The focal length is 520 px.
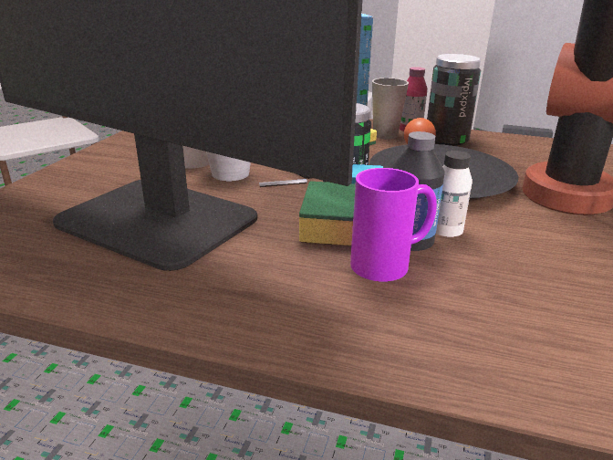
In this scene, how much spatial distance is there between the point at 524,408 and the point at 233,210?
42.5 centimetres

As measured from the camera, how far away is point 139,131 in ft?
2.042

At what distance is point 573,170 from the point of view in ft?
2.329

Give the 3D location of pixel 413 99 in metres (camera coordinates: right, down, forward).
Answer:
(0.209, -0.253, 1.001)

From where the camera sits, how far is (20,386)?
1.651 m

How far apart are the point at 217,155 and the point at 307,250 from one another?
0.248 m

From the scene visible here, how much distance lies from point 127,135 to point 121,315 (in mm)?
570

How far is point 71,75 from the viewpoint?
0.645 m

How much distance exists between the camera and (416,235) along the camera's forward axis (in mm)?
591

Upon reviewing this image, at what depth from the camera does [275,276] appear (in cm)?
56.8

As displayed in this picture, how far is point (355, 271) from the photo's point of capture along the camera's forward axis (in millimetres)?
575

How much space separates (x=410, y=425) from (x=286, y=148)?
0.280 metres

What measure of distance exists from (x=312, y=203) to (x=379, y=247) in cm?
12.9

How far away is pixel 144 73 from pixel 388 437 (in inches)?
49.65

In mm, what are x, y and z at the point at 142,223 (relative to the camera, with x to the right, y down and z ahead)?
(-205, -9, 653)

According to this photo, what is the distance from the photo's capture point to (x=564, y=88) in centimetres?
66.6

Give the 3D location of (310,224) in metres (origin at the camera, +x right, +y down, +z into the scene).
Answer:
(0.005, -0.007, 0.619)

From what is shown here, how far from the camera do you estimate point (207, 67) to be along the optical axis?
1.734ft
